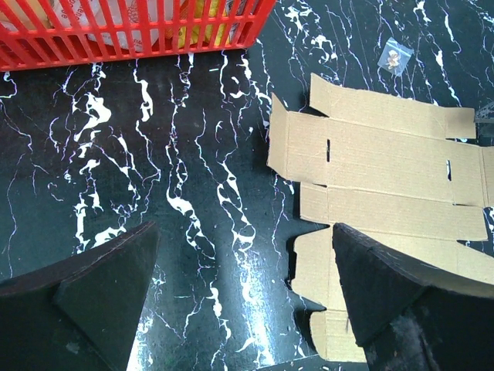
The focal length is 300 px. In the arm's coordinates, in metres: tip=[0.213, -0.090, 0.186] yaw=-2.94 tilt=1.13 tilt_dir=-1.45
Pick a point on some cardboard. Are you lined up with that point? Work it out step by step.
Cardboard: pixel (378, 166)
Where the gripper would land if lowered vertically: (214, 248)
Error right in the image ≈ 0.205 m
Error up in the image ≈ 0.107 m
Image right, in the arm's axes = (cos(yaw), sin(yaw)) = (cos(-2.94), sin(-2.94)) = (-0.980, -0.200)
Image up, in the arm's axes = (-sin(yaw), cos(yaw)) = (0.200, -0.980)
Move = error right * image right + error up * image up = 0.205 * (-0.980, -0.200) + 0.107 * (0.200, -0.980) = (-0.179, -0.146) m
Goal = tip + move = (0.213, -0.090) + (-0.179, -0.146) = (0.034, -0.236) m
Length of the move = sqrt((-0.179)^2 + (-0.146)^2) = 0.231 m
Lined up (within 0.02 m)? 0.231 >= 0.02, so no
